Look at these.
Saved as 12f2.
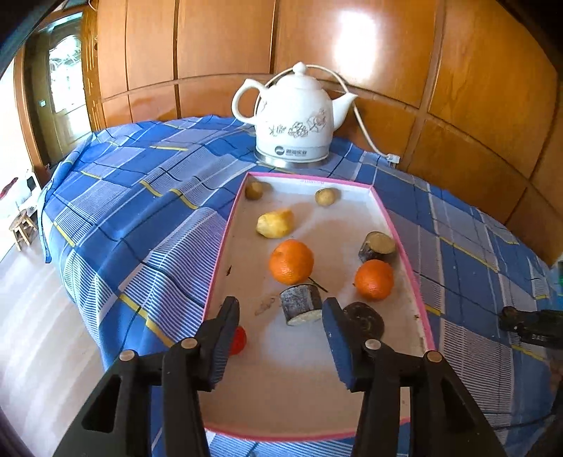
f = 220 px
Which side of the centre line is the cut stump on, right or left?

Right.

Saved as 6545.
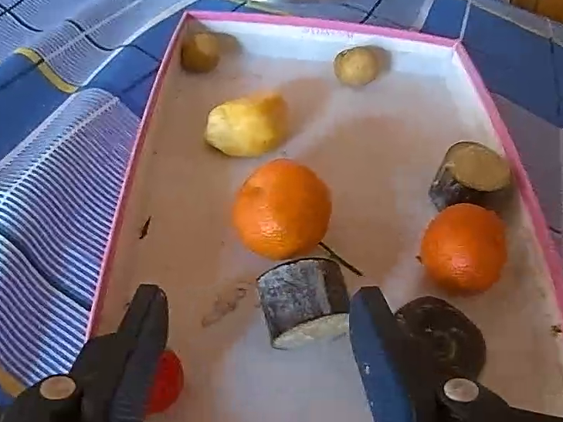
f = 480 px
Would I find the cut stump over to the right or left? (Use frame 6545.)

Right.

